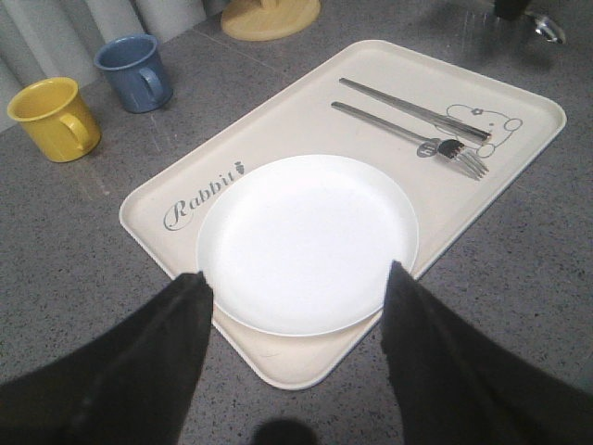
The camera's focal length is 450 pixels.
[INFO] the tray depth (from camera): 44.0 cm
[INFO] the white plate width across: 18.0 cm
